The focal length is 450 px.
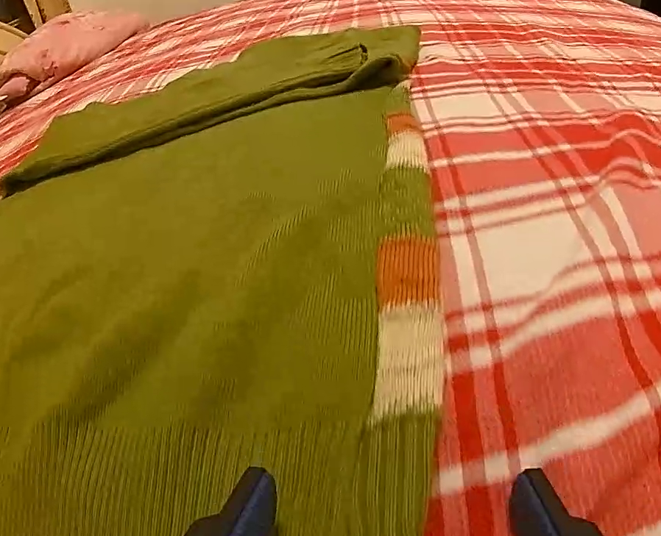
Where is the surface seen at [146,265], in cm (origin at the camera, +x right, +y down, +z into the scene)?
(-9.3, -0.4, 21.5)

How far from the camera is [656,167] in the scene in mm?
192

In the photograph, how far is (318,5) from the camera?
2.643 ft

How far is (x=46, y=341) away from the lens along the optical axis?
199 mm

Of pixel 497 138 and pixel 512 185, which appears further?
pixel 497 138

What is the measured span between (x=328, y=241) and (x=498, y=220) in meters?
0.072

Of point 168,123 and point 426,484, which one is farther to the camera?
point 168,123

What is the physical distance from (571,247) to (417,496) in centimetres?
11.2

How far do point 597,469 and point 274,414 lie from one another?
0.336 ft

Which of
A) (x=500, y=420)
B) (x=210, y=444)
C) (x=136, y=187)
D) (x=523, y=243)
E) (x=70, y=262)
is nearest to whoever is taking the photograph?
(x=500, y=420)

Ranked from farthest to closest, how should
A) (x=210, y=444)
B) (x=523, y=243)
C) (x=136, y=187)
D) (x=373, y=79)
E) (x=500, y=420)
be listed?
(x=373, y=79) > (x=136, y=187) > (x=523, y=243) > (x=210, y=444) > (x=500, y=420)

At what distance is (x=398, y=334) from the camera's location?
0.151 m

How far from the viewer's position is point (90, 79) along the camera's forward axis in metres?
0.799

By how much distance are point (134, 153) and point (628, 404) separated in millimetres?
381

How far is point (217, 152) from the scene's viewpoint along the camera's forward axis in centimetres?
29.2

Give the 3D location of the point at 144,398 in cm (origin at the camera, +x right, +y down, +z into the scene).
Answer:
(-7.4, 4.7, 16.1)

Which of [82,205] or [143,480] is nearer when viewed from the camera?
[143,480]

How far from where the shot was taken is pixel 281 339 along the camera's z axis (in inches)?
6.38

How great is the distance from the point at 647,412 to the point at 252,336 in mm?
137

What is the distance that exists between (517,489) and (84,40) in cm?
151.6

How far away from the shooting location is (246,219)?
0.719ft

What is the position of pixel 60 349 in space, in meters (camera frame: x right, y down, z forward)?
(-0.134, 0.033, 0.191)

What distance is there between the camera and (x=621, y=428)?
10.4 cm
